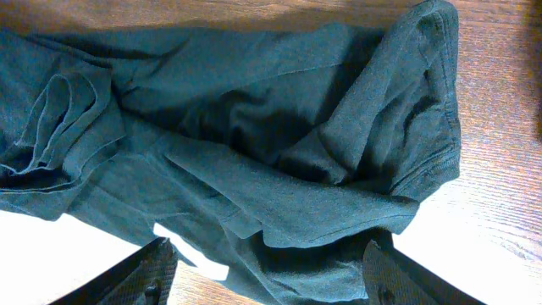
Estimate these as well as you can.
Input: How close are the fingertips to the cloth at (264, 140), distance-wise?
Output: 0.120 m
